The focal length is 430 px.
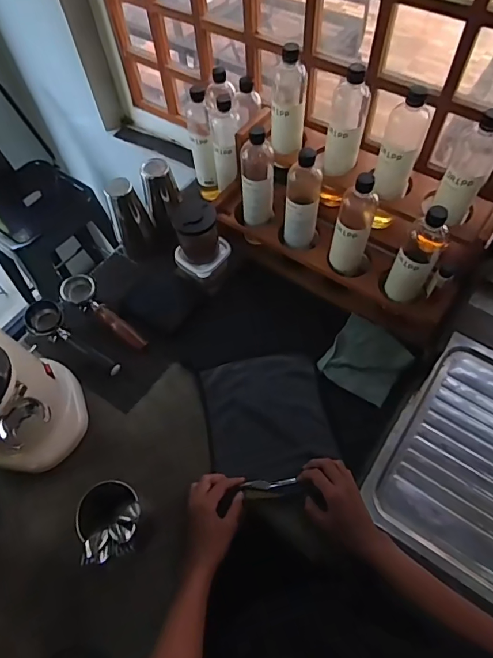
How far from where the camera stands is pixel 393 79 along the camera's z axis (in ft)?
2.398

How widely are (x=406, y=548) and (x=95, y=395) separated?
2.082 feet

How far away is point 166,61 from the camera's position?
104.6 centimetres

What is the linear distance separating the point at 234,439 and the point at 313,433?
15.1cm

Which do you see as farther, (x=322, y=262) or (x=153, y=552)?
(x=322, y=262)

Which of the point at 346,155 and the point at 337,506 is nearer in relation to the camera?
the point at 337,506

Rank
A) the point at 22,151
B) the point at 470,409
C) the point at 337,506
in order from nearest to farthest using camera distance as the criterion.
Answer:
the point at 337,506 < the point at 470,409 < the point at 22,151

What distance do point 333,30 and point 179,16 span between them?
4.893 ft

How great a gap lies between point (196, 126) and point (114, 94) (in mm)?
338

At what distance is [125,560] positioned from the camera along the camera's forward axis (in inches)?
27.72

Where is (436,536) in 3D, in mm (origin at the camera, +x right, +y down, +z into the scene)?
(326, 354, 728)

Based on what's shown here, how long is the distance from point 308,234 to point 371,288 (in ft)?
0.553

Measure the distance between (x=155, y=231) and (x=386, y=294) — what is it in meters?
0.546

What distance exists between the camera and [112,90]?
122.9cm

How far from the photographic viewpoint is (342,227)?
2.593 feet

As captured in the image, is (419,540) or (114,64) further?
(114,64)

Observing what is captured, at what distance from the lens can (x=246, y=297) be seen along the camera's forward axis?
1049 millimetres

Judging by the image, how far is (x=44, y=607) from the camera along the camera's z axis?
70.4cm

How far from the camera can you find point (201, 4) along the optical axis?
88.1cm

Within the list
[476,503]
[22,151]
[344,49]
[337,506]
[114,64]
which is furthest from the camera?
[344,49]

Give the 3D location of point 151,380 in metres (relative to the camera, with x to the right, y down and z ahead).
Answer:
(-0.194, 0.105, 0.865)

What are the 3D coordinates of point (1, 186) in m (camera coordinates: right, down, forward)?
(-0.815, -0.472, 1.416)

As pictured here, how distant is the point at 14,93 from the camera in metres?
1.361
